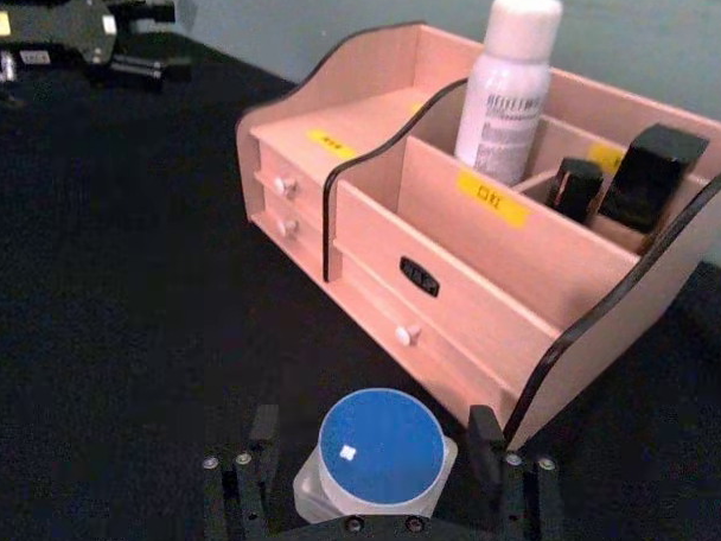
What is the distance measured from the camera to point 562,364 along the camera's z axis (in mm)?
203

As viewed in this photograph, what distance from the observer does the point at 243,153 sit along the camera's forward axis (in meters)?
0.36

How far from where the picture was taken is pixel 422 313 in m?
0.27

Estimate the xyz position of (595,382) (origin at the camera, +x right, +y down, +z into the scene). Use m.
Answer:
(0.147, 0.070, 0.291)

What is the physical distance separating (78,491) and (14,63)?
1.010ft

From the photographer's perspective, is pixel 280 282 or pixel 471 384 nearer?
pixel 471 384

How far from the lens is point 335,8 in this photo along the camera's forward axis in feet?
1.83

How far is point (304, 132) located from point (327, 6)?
0.996 ft

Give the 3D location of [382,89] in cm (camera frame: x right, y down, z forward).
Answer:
(1.9, -16.2, 41.7)

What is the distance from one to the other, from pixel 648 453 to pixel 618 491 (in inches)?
1.29

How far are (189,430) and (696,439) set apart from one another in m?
0.29

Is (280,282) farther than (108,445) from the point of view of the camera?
Yes

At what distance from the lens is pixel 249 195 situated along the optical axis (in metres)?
0.39

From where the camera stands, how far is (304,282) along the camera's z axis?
351 millimetres

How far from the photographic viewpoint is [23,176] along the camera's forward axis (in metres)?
0.44

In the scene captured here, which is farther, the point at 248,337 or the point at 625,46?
the point at 625,46

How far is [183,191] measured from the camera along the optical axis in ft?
1.42

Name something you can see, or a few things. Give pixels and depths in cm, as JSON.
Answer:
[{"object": "blue lid", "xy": [380, 447], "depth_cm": 19.0}]
